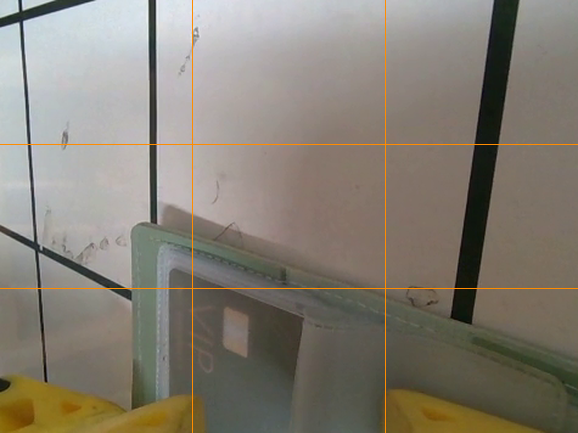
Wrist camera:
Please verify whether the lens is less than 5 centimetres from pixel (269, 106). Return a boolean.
False
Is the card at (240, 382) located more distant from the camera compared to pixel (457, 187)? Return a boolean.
True
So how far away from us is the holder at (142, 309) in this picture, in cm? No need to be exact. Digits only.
15
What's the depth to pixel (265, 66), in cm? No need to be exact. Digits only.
11
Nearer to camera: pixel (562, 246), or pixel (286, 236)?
pixel (562, 246)
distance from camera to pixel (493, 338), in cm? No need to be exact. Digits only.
8
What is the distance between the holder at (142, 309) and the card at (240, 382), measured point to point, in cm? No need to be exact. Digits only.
5
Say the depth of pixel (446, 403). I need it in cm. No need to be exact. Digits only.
8
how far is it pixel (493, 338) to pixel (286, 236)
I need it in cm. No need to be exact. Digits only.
5
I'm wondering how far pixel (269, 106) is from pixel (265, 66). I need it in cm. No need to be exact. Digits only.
1
